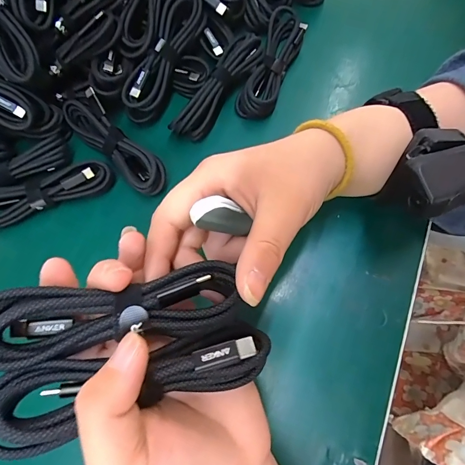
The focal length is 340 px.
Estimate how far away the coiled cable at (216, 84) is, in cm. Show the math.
Edges: (258, 36), (183, 136)
Real span ≈ 10.8 cm
Apparent span = sqrt((258 - 183)^2 + (136 - 36)^2) = 125 px
Distance = focal length * real span / apparent span = 340 * 10.8 / 125 = 29.4 cm
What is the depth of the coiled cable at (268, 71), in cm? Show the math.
Edges: (291, 7), (245, 119)
Real span ≈ 10.9 cm
Apparent span = sqrt((291 - 245)^2 + (119 - 7)^2) = 121 px
Distance = focal length * real span / apparent span = 340 * 10.9 / 121 = 30.6 cm
